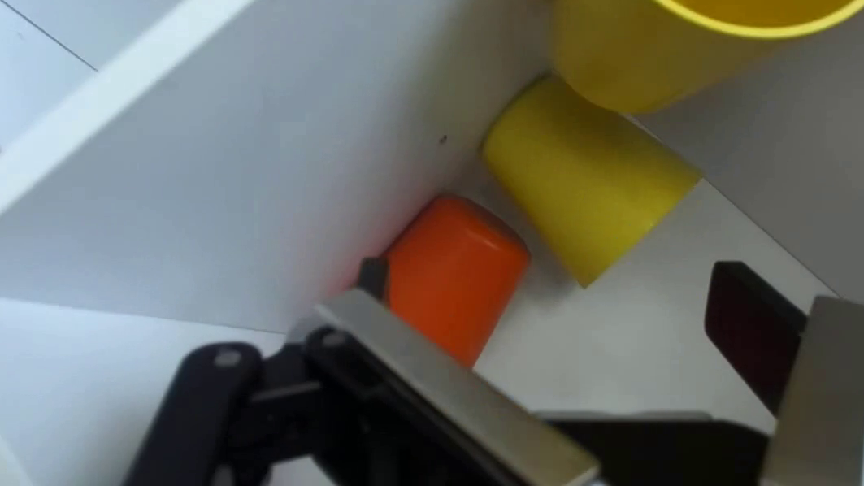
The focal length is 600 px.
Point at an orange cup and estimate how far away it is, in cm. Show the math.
Pixel: (458, 255)
Opposite edges: (403, 233), (503, 309)
Apparent span = sqrt((503 - 403)^2 + (309 - 233)^2) = 126 px
Actual span ≈ 6.0 cm
Depth = focal length * actual span / apparent span = 600 * 6.0 / 126 = 28.6 cm
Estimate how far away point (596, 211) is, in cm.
25.2
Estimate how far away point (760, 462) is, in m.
0.08
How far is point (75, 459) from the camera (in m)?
0.10
